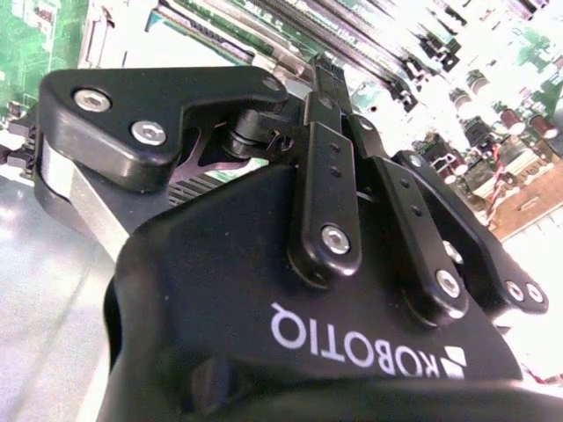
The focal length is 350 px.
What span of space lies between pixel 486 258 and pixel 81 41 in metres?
0.17

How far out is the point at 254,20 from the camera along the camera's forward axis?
134mm

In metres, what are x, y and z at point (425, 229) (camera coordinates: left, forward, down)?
(-0.033, 0.080, 0.004)

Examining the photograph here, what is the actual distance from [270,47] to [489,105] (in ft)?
0.34

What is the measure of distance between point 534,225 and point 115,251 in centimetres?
17.6

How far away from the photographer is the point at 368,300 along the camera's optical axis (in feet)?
0.21

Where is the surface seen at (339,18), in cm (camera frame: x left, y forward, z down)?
(-2.2, 13.2, -7.3)

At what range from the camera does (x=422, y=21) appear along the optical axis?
132 mm

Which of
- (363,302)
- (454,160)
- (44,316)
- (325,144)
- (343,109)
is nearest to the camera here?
(363,302)

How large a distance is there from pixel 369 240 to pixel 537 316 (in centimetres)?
4.6

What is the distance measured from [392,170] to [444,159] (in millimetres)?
89

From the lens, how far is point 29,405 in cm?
27.3

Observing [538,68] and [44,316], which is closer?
[538,68]

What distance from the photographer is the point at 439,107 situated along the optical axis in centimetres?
16.0

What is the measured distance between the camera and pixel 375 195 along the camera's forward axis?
92 millimetres

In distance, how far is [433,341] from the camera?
0.214 ft

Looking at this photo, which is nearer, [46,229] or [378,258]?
[378,258]

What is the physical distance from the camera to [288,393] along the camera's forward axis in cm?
4.5

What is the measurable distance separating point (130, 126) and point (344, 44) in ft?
0.33

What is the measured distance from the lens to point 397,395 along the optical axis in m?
0.05

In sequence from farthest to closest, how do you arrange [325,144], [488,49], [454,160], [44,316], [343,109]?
[44,316], [454,160], [488,49], [343,109], [325,144]

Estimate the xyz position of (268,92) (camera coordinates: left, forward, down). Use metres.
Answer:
(0.004, 0.105, -0.035)

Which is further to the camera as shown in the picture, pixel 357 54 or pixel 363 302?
pixel 357 54
